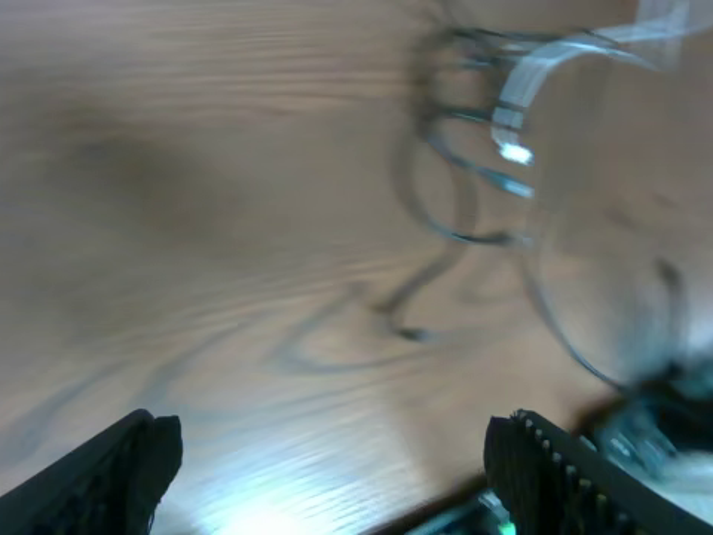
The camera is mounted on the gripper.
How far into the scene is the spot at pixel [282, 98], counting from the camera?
around 18.5in
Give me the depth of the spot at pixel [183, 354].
around 15.1in
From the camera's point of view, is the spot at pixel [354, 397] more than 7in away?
yes
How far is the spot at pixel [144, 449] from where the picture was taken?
around 3.4in
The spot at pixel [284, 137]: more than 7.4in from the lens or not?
yes
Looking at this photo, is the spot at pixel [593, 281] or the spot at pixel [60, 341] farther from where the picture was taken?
the spot at pixel [593, 281]
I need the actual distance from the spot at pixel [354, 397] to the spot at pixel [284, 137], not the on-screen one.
around 9.8in
